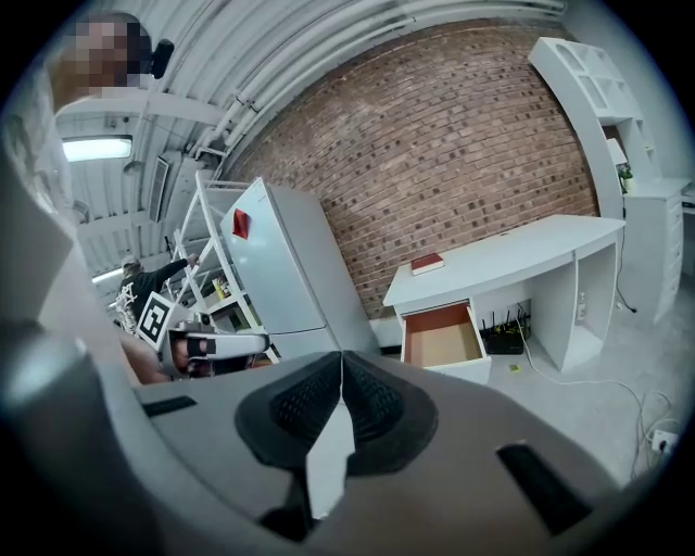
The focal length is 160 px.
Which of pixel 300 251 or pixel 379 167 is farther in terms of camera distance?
pixel 379 167

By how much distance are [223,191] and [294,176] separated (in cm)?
63.3

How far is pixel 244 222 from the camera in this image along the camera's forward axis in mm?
828

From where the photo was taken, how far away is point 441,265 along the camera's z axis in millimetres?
774

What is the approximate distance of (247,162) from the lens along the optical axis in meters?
1.50

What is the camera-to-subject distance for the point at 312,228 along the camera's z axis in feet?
3.40

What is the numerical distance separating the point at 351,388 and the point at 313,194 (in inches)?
51.50

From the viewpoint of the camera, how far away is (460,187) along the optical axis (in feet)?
2.87

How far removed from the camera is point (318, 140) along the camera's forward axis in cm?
114.5

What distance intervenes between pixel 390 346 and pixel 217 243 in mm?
1601

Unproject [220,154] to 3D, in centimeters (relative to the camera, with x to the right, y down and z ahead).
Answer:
(-134.8, -128.9, 130.3)

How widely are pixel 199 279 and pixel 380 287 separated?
2.00 m

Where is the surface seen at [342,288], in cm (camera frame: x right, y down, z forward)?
(-1.4, 11.0, 115.1)

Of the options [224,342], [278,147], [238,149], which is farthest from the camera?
[238,149]

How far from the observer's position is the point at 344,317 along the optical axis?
105.8 cm

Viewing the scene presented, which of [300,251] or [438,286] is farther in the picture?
[300,251]

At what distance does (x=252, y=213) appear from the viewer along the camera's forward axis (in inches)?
31.54

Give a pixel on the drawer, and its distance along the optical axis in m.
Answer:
[442,339], 0.641 m
